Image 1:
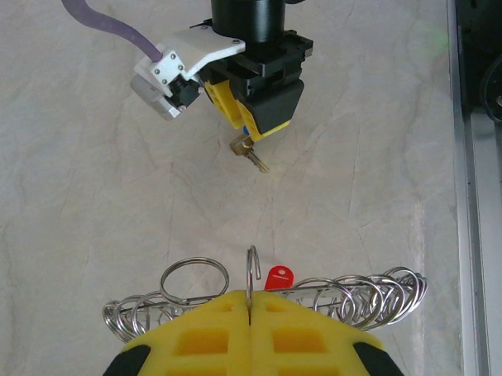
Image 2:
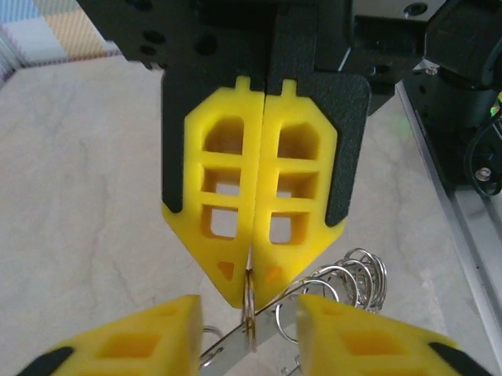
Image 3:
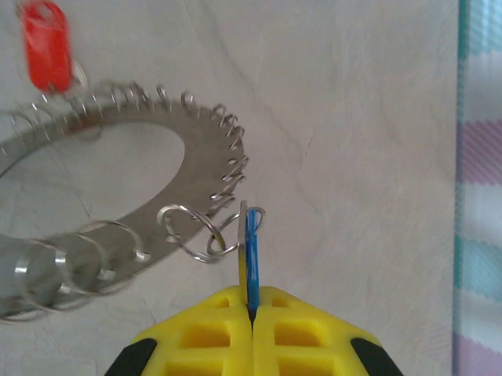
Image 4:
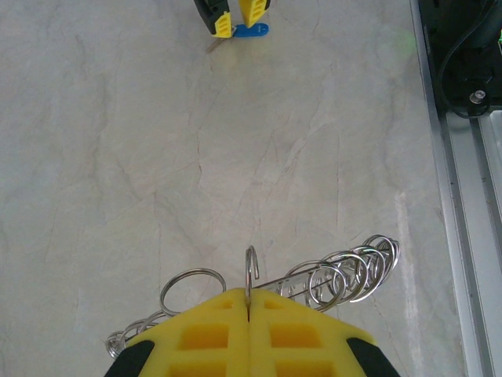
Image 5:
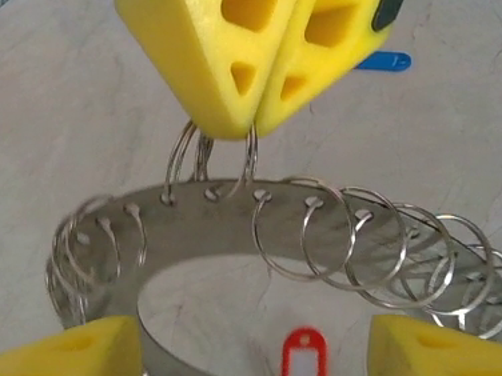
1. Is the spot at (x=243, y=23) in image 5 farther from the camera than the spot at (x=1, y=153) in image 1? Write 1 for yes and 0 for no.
0
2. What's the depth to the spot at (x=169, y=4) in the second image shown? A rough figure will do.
about 3 inches
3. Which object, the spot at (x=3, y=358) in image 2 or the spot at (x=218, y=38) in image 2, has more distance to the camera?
the spot at (x=3, y=358) in image 2
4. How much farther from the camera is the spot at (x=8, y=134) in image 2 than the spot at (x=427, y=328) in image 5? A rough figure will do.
17 inches
